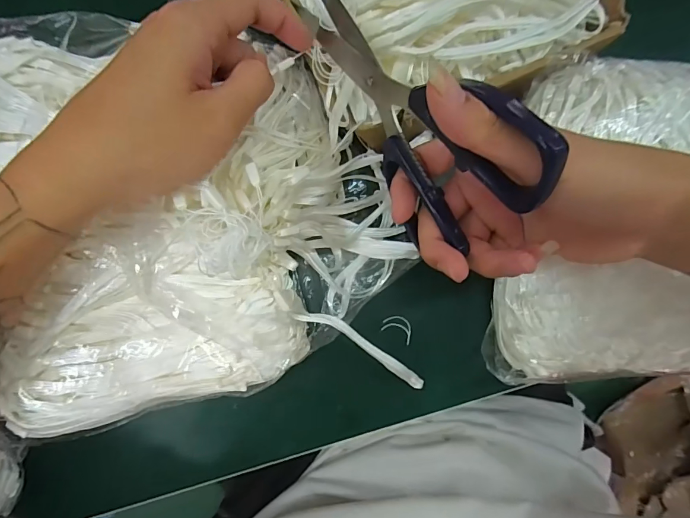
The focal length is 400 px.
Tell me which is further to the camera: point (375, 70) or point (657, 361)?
point (657, 361)

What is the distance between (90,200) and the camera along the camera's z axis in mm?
166

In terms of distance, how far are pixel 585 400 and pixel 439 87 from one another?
1.074 metres

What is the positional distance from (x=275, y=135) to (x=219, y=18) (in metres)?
0.071

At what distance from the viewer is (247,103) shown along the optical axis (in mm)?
191

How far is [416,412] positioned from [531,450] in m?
0.157

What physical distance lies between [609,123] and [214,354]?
0.267 m

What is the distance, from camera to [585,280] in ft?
0.857

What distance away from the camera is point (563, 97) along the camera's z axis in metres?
0.250

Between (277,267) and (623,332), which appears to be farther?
(623,332)

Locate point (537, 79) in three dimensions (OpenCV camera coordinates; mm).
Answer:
(121, -114, 263)

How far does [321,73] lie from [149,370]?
20.3 centimetres

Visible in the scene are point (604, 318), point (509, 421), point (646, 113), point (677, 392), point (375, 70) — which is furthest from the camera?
point (677, 392)

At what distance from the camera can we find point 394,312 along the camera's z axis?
0.286 m

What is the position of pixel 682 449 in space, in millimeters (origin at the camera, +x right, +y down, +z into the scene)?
(803, 456, 1015)

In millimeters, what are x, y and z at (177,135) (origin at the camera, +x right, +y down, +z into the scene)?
(-77, -56, 176)

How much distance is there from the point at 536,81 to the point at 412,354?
196 mm

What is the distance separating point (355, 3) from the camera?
23.1 cm

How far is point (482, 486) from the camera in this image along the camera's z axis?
342 millimetres

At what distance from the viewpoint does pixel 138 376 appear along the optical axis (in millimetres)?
214

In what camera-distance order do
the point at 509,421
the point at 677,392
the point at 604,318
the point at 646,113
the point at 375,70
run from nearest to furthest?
the point at 375,70 → the point at 646,113 → the point at 604,318 → the point at 509,421 → the point at 677,392

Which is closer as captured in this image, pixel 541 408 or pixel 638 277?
pixel 638 277

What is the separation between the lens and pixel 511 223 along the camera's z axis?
235mm
